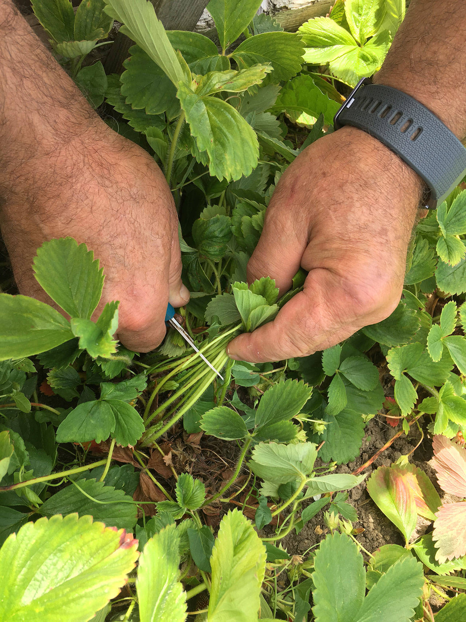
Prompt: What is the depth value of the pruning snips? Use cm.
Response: 27.8 cm.

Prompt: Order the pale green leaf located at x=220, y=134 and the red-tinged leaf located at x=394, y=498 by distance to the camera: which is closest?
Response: The pale green leaf.

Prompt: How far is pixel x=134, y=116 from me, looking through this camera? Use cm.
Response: 27.4 cm.

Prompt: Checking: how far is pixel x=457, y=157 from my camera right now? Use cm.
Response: 26.3 cm.

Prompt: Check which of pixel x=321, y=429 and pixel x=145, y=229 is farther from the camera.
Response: Pixel x=321, y=429.

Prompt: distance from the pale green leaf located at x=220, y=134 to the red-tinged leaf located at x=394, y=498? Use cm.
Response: 23.6 cm.

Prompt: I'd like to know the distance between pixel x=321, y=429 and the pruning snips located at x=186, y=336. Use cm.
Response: 8.9 cm.

